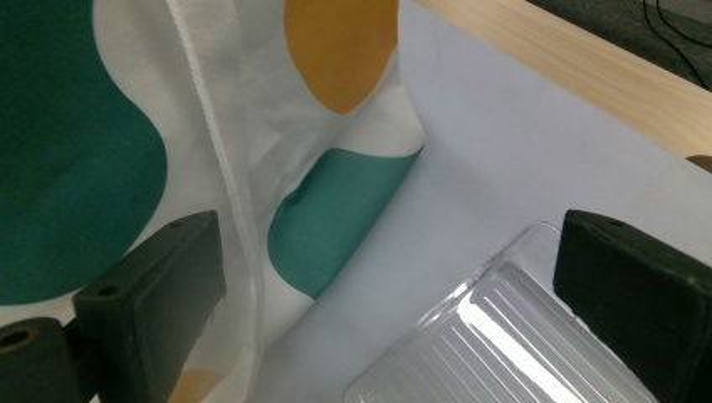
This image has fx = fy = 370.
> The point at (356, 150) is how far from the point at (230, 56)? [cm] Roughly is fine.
14 centimetres
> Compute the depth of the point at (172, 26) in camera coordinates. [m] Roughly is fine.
0.14 metres
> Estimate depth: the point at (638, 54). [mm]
1121 millimetres
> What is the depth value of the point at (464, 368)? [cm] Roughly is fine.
25 centimetres
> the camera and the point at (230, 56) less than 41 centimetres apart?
yep
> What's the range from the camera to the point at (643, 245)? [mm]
73 millimetres
